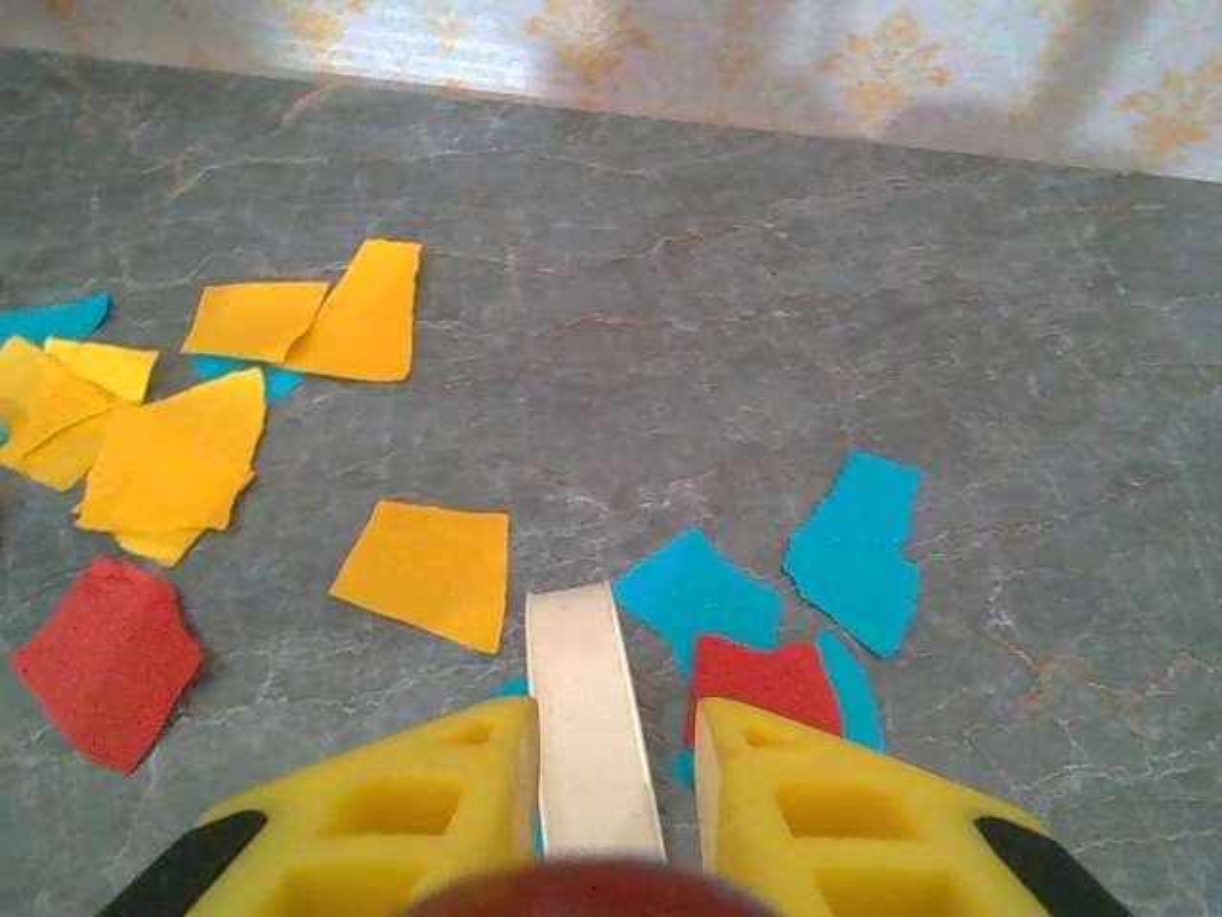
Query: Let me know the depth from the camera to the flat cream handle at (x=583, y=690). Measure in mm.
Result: 161 mm
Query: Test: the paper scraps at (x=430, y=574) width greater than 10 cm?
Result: No
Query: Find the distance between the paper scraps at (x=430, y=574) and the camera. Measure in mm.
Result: 266 mm
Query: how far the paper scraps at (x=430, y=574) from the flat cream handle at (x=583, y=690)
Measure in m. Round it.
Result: 0.12 m
